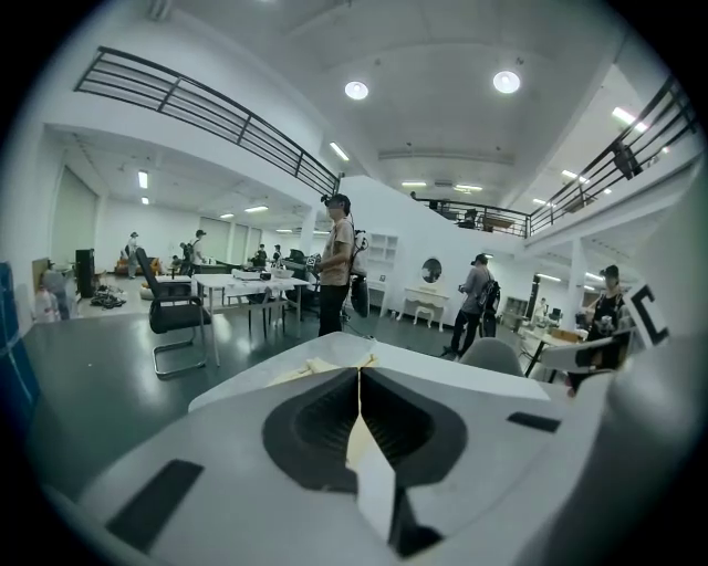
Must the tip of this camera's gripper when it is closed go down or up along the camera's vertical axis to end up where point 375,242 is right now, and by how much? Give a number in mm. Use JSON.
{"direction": "up", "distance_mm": 1068}

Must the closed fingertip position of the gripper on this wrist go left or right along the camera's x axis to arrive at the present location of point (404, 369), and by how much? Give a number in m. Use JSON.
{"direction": "right", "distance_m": 0.149}

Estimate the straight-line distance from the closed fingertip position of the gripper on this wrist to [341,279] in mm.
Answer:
1388

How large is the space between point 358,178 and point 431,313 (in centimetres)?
419.6

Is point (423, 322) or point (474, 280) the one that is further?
point (423, 322)

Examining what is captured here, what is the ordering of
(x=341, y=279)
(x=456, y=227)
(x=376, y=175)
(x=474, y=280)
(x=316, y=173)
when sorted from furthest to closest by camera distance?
(x=376, y=175), (x=316, y=173), (x=456, y=227), (x=474, y=280), (x=341, y=279)

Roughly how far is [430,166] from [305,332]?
8072mm

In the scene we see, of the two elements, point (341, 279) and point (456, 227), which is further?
point (456, 227)

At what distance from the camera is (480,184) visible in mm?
6175

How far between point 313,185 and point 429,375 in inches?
206.16

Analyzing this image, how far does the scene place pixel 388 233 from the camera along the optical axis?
13.101 feet

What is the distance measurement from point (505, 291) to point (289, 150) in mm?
7553

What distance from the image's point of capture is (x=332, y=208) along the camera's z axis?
5.055 feet

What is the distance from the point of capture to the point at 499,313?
15.507 ft

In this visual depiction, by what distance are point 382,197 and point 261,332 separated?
4120 mm

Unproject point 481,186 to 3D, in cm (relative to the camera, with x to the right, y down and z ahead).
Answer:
(576.9, -458.1, 624.5)

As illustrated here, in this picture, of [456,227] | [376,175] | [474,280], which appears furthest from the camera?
[376,175]

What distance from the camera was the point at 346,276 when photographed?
150.8cm

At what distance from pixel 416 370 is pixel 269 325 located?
2.316 m

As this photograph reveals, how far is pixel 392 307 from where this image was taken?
4.025 m

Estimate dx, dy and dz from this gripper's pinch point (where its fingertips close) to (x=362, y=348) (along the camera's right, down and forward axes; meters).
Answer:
(0.001, 0.219, 0.547)

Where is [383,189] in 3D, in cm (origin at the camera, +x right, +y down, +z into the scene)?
(62.7, -251.1, 414.3)

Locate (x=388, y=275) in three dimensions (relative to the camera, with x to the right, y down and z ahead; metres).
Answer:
(0.712, -0.166, 4.077)

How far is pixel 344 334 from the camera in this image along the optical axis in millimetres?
765

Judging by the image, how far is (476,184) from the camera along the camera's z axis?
248.17 inches

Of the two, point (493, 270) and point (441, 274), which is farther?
point (493, 270)

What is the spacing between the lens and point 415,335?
9.459 ft
